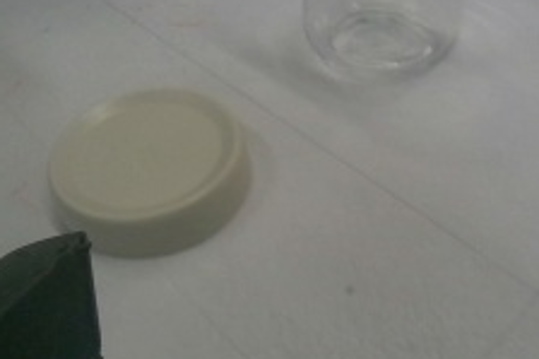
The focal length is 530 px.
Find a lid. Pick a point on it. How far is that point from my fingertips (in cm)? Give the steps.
Where the fingertips would meet: at (348, 249), depth: about 11.2 cm
Lid: at (150, 172), depth: about 21.1 cm
Ahead = object depth - fingertip depth = 21.1 - 11.2 = 9.9 cm
Right of the fingertips: about -7.2 cm
Down from the fingertips: about -2.5 cm
Distance = sqrt(ahead^2 + right^2 + down^2) = sqrt(9.9^2 + (-7.2)^2 + (-2.5)^2) = 12.5 cm
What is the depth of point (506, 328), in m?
0.183
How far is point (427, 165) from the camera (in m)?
0.234
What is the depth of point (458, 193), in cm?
22.3
